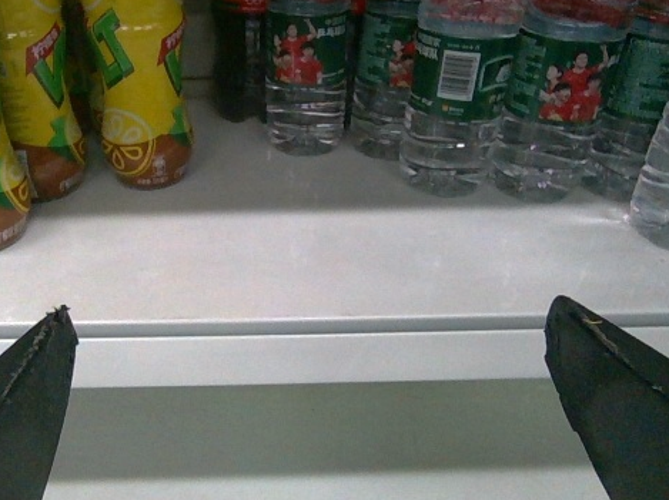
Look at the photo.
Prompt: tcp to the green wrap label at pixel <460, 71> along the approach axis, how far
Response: 285 millimetres

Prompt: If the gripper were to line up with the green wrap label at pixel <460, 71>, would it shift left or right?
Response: Right

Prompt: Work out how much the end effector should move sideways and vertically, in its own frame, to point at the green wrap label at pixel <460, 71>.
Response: 123 millimetres to the right, 41 millimetres down

